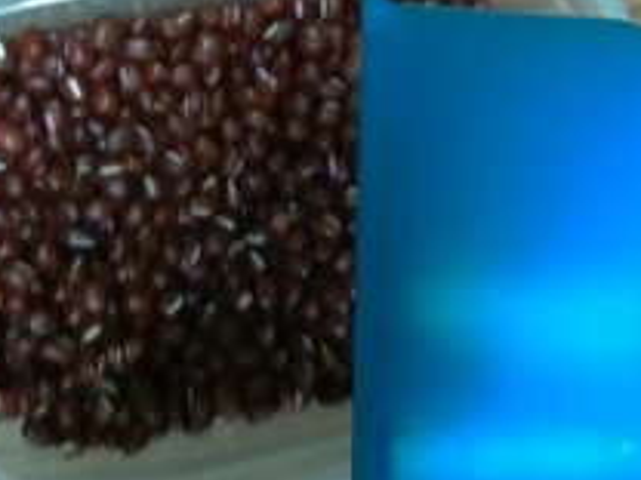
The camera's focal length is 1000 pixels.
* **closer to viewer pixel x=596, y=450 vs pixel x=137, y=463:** Pixel x=596, y=450
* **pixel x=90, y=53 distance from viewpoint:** 8.3 in
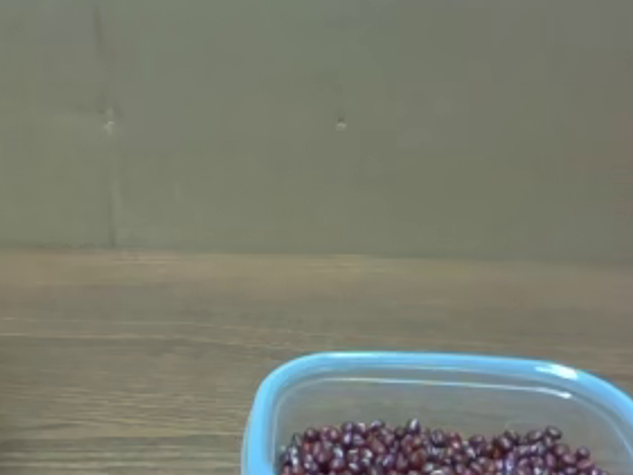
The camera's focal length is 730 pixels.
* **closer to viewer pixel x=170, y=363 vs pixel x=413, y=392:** Pixel x=413, y=392
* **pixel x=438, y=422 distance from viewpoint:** 13.8 in
